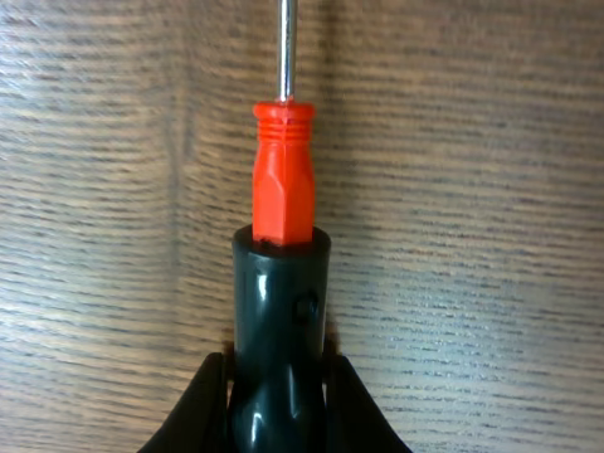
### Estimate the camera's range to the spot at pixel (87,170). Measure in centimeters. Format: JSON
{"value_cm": 7.9}

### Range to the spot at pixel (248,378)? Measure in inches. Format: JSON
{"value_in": 3.1}

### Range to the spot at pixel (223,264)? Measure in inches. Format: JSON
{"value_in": 3.5}

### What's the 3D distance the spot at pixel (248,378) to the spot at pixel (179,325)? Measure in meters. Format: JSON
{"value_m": 0.025}

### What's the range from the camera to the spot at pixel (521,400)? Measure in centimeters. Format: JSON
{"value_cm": 10.5}

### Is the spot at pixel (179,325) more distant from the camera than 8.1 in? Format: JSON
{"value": false}

